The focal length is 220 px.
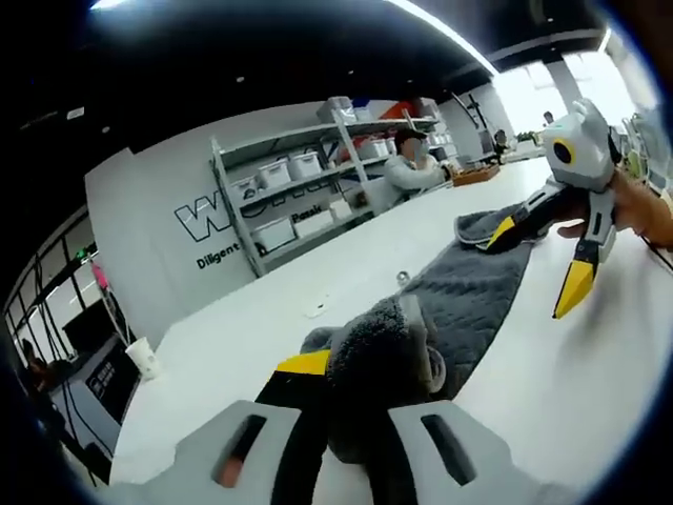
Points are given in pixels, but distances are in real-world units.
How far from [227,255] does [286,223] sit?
79.6 cm

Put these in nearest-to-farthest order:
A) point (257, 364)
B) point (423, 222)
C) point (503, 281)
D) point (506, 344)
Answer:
point (506, 344), point (503, 281), point (257, 364), point (423, 222)

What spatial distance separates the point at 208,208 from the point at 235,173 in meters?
0.532

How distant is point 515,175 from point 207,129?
3.176 meters

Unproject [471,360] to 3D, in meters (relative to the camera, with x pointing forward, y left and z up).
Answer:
(0.153, -0.114, -0.094)

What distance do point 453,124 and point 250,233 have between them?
18.755 ft

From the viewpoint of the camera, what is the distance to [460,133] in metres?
4.685

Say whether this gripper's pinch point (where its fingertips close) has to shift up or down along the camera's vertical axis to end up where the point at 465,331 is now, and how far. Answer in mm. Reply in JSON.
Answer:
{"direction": "down", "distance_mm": 29}

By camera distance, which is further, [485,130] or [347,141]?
[347,141]

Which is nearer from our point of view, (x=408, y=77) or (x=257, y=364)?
(x=257, y=364)

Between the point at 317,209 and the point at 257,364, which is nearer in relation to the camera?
the point at 257,364

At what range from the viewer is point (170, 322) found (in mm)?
1837

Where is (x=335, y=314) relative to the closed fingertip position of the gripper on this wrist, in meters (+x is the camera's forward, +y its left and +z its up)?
(0.232, 0.005, -0.051)

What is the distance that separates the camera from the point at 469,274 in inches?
11.07

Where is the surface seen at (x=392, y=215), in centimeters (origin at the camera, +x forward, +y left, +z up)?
(109.8, -26.4, 18.6)

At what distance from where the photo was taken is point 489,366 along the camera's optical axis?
0.139 metres

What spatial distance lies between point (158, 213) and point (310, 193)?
1.994m

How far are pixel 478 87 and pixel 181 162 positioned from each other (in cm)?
657.2

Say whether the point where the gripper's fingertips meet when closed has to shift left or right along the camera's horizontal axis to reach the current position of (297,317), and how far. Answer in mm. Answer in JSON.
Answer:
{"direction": "left", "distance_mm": 80}

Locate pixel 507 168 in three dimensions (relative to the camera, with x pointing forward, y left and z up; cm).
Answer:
(118.0, -119.2, 59.4)

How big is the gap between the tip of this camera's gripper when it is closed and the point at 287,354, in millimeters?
205

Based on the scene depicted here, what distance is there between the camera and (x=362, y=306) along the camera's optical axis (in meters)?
0.344

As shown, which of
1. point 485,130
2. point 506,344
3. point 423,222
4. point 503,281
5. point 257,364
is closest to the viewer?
point 506,344

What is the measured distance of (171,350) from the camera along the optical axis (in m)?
0.445

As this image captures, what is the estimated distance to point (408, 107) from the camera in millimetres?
4311

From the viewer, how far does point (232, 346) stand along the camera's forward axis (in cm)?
36.8

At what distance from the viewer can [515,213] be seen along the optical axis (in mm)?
199
